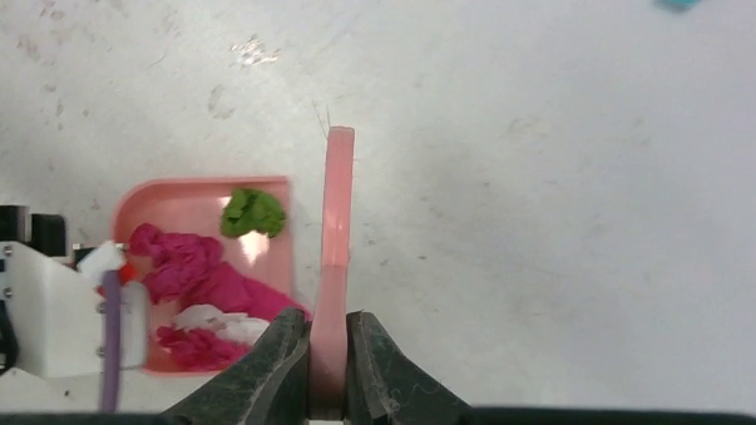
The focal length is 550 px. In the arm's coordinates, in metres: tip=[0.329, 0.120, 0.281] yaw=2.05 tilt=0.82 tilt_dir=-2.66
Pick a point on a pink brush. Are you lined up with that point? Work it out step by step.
Pink brush: at (336, 228)
Going straight down, the gripper lands at: (326, 318)
Offset right in the picture: about 0.002 m
Offset up in the picture: about 0.024 m
Picture right, in the arm's axes = (cos(yaw), sin(yaw)) = (cos(2.05), sin(2.05)) = (-0.461, 0.887)
Picture up, in the arm's axes = (-sin(yaw), cos(yaw)) = (-0.887, -0.461)
Move = offset right * picture right + offset up * picture up = 0.002 * (-0.461, 0.887) + 0.024 * (-0.887, -0.461) = (-0.022, -0.009) m
Target = tip + move = (0.329, 0.120) + (-0.022, -0.009) = (0.307, 0.111) m
Length of the move = sqrt((-0.022)^2 + (-0.009)^2) = 0.024 m
Lined up (within 0.02 m)? 0.024 >= 0.02, so no
